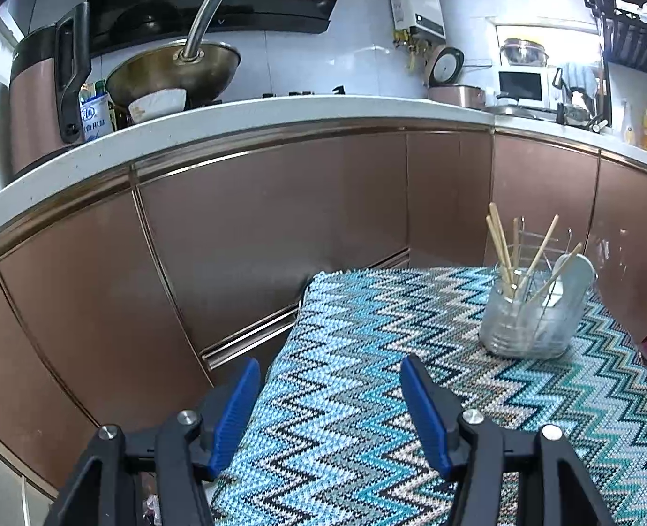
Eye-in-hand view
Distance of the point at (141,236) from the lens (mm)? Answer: 343 millimetres.
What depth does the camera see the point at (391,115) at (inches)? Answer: 21.7 inches.
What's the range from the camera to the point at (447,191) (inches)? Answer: 31.2 inches.
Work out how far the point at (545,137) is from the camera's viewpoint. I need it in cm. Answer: 74.1 centimetres.
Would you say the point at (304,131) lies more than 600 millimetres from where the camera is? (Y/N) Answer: N.
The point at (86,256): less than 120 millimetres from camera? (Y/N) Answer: N.
